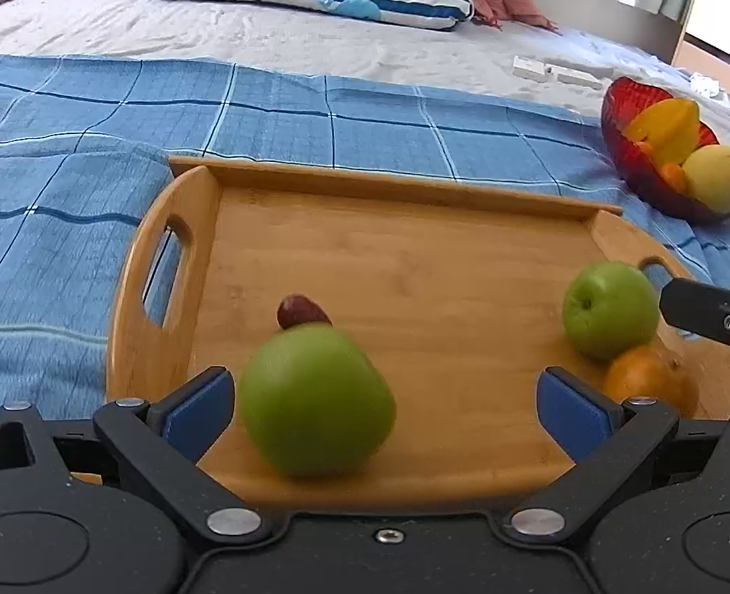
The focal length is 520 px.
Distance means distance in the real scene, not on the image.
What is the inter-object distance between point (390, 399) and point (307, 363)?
0.037 metres

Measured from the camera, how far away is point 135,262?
0.238 m

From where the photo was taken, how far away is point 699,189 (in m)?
0.467

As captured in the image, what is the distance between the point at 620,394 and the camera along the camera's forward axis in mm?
233

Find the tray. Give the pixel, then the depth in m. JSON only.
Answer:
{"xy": [392, 253], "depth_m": 0.337}

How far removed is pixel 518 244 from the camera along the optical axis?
14.61 inches

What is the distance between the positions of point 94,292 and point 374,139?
301 mm

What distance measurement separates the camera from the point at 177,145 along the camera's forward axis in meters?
0.399

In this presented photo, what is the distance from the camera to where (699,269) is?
1.274ft

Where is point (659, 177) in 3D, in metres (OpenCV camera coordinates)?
(0.308, -0.119, 0.468)

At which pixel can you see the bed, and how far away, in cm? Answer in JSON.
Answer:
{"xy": [253, 24], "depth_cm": 79.3}

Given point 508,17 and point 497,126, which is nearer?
point 497,126

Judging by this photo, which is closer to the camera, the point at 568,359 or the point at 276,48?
the point at 568,359

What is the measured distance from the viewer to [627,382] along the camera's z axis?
0.760 ft

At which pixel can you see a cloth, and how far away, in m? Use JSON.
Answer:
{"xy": [10, 226], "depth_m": 0.290}

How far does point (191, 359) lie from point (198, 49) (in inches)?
22.63

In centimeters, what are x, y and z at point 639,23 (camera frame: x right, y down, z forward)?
(100.7, -98.2, 151.2)

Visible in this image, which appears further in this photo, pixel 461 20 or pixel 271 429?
pixel 461 20

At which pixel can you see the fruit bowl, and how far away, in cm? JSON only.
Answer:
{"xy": [628, 142], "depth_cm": 48.3}

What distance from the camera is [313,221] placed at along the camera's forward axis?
1.147 feet

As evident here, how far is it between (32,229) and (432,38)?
84.1cm

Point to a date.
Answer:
[303,312]
